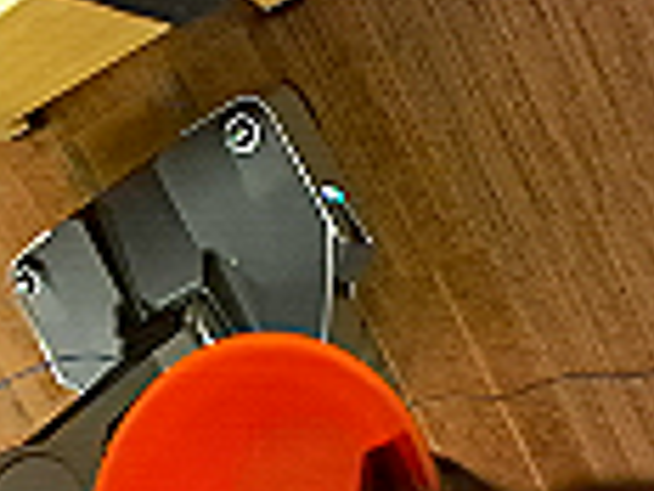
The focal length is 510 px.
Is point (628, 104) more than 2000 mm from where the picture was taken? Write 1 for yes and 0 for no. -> 0
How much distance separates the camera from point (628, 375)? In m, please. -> 0.997
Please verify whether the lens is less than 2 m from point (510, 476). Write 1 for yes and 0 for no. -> 1
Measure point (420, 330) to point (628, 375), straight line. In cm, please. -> 40.8
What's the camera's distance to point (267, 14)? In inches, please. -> 39.3
